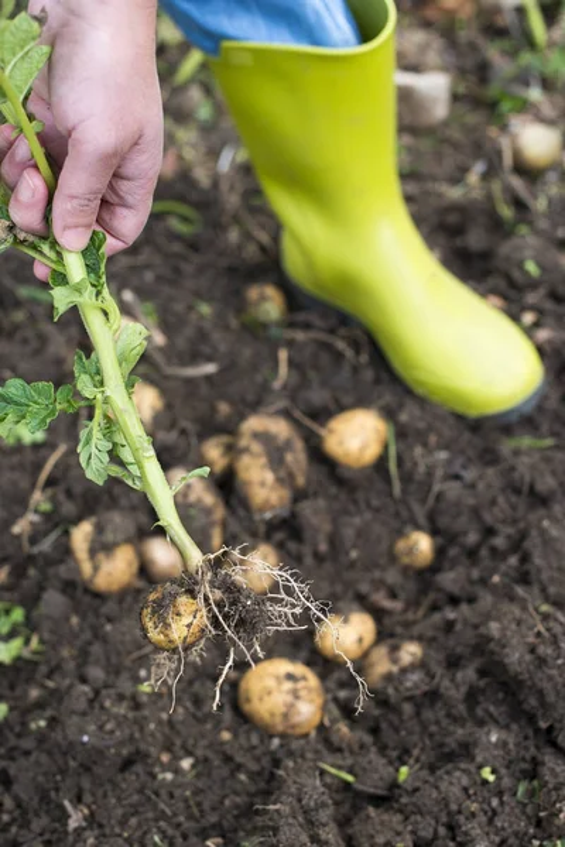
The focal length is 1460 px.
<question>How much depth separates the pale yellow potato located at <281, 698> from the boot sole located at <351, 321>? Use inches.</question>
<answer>Approximately 11.7 inches</answer>
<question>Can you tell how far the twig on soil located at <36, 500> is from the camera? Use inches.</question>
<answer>Approximately 49.7 inches</answer>
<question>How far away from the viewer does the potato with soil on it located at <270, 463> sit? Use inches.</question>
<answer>Approximately 49.1 inches</answer>
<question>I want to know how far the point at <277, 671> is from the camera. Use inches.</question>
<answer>Approximately 44.4 inches</answer>
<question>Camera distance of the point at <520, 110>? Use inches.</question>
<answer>Approximately 64.2 inches</answer>
